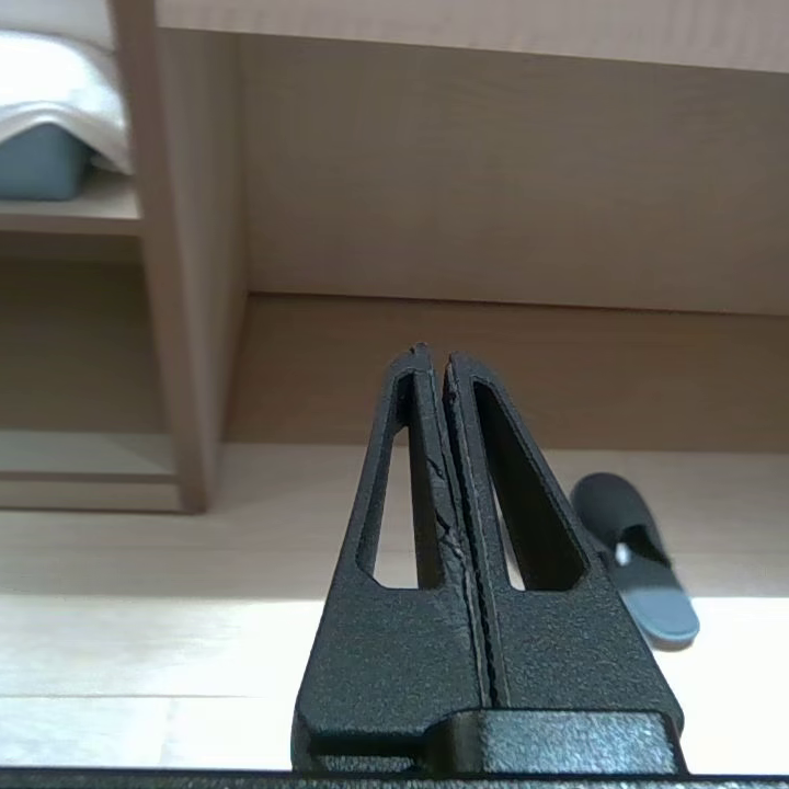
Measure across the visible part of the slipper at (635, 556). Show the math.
Actual span ≈ 25.7 cm
Opposite edges: (594, 475), (682, 646)
Span in pixels = √((682 − 594)² + (646 − 475)²) = 192 px
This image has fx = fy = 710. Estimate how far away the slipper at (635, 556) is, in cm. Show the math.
Depth = focal length × actual span ÷ span in pixels = 710 × 25.7 ÷ 192 = 95.0 cm
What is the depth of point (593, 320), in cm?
136.1
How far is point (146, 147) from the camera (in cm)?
63.1
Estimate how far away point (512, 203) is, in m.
1.249
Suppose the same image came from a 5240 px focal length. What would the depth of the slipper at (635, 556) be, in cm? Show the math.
Depth = focal length × actual span ÷ span in pixels = 5240 × 25.7 ÷ 192 = 701.4 cm
